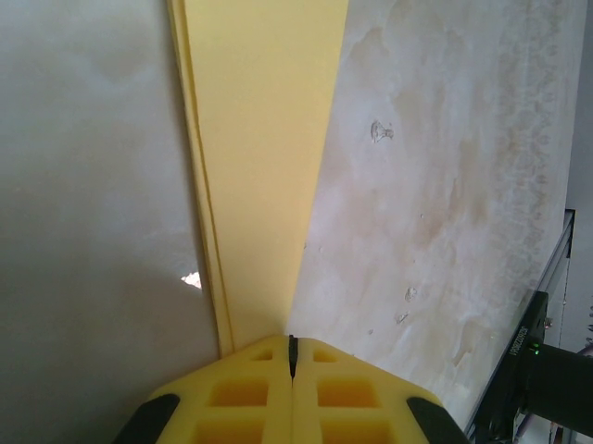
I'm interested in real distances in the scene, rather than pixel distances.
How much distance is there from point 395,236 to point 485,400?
0.218 m

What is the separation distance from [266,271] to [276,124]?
3.4cm

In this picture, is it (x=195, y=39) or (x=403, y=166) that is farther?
(x=403, y=166)

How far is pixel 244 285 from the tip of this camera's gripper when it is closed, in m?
0.026

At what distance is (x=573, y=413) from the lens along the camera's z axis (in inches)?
11.25

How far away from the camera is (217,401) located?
70 millimetres

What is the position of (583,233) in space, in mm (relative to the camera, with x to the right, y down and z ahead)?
(427, 12, 525)

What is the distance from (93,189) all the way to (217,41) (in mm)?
36

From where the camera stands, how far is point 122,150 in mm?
61

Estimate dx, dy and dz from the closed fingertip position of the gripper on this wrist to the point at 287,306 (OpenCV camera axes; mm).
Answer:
(-1, -13, 1)

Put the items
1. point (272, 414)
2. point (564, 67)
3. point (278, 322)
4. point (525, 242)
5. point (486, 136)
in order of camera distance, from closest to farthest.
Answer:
1. point (272, 414)
2. point (278, 322)
3. point (486, 136)
4. point (525, 242)
5. point (564, 67)

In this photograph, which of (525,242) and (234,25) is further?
(525,242)

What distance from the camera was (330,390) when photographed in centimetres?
7.1

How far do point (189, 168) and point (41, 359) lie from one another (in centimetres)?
4.0

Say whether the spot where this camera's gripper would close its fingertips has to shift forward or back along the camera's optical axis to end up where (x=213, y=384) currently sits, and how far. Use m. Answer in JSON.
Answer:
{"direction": "back", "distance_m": 0.025}

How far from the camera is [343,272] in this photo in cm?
11.4

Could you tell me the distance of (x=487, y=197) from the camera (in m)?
0.215

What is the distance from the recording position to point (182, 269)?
7.3cm

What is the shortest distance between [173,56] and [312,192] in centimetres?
4.6

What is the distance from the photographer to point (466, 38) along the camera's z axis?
16.1cm

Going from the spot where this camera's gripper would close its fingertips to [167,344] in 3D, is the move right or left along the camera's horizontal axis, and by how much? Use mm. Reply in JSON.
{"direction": "left", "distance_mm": 25}

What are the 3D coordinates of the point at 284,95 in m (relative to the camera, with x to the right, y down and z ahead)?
(-0.001, -0.030, 0.084)

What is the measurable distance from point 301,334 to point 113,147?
7.0 centimetres

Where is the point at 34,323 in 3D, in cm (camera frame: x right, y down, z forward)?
(-3.9, 1.5, 5.5)

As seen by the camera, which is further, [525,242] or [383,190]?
[525,242]

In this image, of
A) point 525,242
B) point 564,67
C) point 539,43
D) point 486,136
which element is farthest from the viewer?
point 564,67

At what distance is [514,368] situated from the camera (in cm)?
30.1
